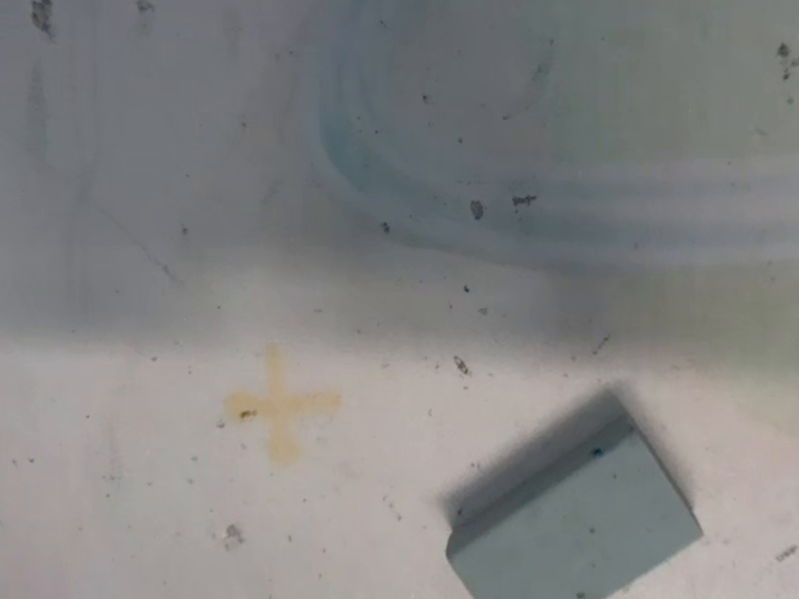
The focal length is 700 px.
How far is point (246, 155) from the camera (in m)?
0.14
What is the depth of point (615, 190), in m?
0.13
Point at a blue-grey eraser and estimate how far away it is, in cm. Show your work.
Pixel: (594, 518)
Endpoints: (531, 477), (611, 594)
Span in pixels = √((611 - 531)² + (594 - 477)²) = 142 px
Actual span ≈ 2.6 cm
Distance = focal length · actual span / span in pixels = 700 · 2.6 / 142 = 12.8 cm
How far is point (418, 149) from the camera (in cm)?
13.3
